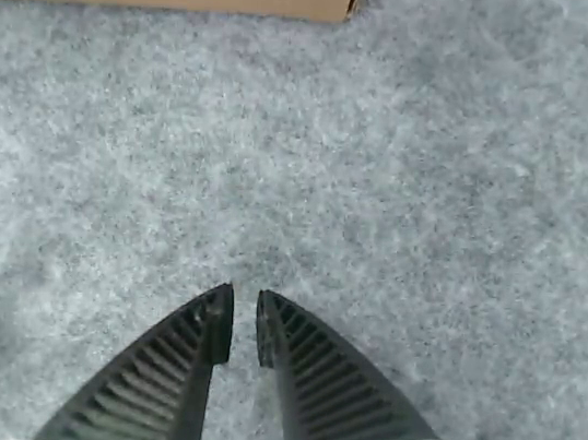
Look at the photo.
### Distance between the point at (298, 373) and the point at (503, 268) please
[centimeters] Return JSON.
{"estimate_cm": 8.2}

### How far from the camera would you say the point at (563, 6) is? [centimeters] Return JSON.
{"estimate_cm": 16.5}

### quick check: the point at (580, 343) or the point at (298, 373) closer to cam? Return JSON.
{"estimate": "point at (298, 373)"}

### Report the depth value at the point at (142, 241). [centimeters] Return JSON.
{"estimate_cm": 15.2}

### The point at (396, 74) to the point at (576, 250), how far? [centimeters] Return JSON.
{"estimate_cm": 7.8}

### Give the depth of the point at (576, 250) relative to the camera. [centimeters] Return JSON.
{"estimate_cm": 15.2}

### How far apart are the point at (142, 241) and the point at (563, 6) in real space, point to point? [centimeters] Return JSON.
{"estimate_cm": 15.7}

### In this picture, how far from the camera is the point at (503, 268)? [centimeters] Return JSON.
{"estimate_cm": 15.0}

